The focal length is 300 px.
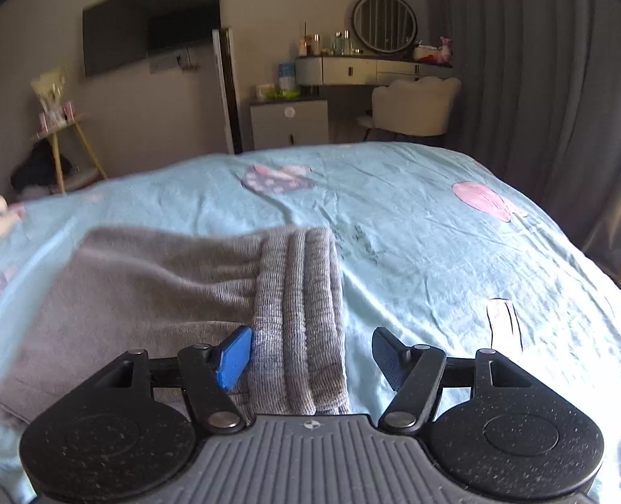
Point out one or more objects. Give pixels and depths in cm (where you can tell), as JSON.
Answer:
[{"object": "light blue bed sheet", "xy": [407, 247], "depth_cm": 34.7}, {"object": "white chair", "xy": [415, 107], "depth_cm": 119.8}, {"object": "wooden side table", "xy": [57, 161]}, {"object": "small cabinet", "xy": [288, 123], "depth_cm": 140.5}]

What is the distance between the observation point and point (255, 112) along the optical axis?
1.360 metres

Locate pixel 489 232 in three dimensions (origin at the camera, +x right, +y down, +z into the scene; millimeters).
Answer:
(249, -29, 366)

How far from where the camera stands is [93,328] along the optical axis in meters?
0.206

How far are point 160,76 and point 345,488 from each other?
2.096m

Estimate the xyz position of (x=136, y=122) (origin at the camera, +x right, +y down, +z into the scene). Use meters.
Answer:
(-1.147, -0.868, 1.603)

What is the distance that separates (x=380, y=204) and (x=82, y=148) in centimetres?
215.0

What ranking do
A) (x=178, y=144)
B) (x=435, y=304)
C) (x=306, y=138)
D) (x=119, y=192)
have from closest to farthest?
1. (x=435, y=304)
2. (x=119, y=192)
3. (x=306, y=138)
4. (x=178, y=144)

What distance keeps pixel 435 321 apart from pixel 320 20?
183.2 centimetres

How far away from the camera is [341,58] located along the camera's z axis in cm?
125.9

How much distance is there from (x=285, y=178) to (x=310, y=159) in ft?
0.337

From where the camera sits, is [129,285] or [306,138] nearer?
[129,285]

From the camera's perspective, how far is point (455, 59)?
1.261m

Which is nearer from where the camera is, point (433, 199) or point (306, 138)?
point (433, 199)

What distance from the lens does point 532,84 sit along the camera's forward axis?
80.9 centimetres

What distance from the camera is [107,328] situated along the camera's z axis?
205mm

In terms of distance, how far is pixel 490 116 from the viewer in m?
1.157

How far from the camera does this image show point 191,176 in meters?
0.579
